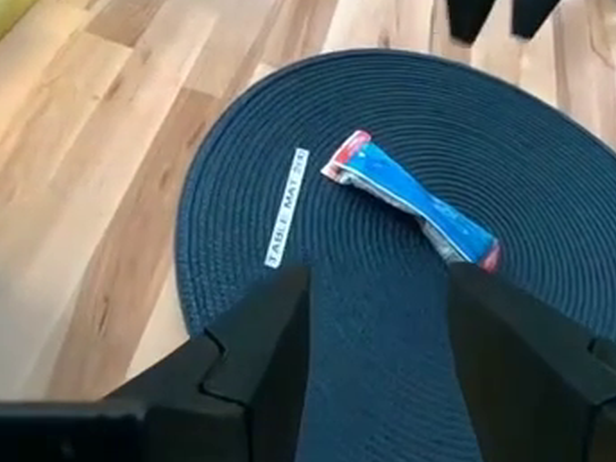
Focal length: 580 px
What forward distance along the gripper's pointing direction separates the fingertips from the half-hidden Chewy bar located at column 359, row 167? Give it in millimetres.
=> 281
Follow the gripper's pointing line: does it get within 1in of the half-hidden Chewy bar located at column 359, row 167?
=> no
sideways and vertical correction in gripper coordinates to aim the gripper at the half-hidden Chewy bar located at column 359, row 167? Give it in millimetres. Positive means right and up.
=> (4, -66)
